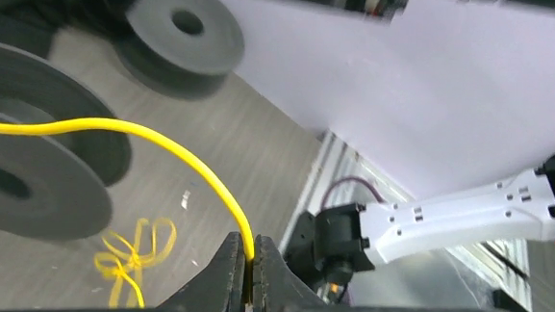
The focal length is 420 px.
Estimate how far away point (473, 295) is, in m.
0.811
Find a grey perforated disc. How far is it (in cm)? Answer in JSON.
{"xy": [12, 182], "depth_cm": 37.4}
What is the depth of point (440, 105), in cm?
69.7
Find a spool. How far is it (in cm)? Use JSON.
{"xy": [181, 52], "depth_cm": 60.0}
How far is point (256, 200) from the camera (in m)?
0.637
